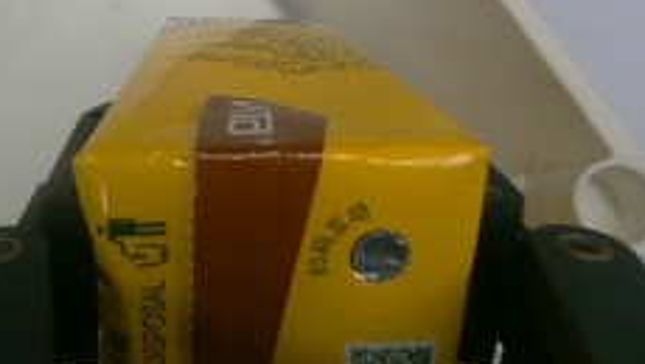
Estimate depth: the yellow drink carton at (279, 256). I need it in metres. 0.07 m.
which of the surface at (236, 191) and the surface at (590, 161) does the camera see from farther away The surface at (590, 161).
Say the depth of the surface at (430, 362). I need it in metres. 0.08 m.
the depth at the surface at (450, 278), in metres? 0.08 m.
